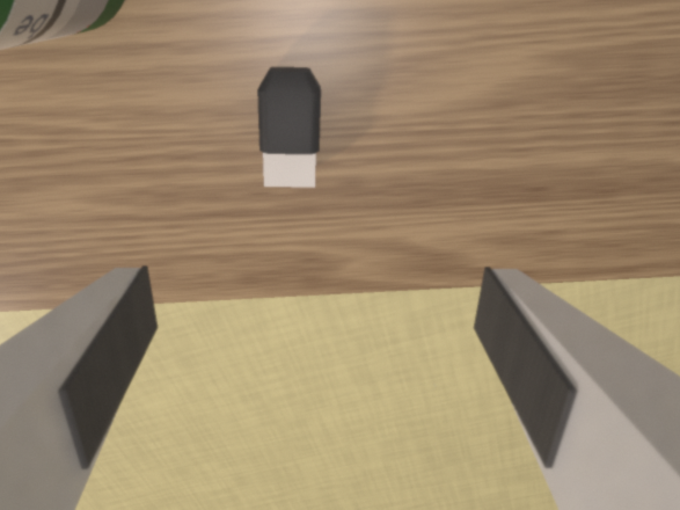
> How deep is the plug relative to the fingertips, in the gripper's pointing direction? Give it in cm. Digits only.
6.1
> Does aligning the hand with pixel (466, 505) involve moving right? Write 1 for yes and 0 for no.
1
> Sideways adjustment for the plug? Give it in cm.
left: 0.9
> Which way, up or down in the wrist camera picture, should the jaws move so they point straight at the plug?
up
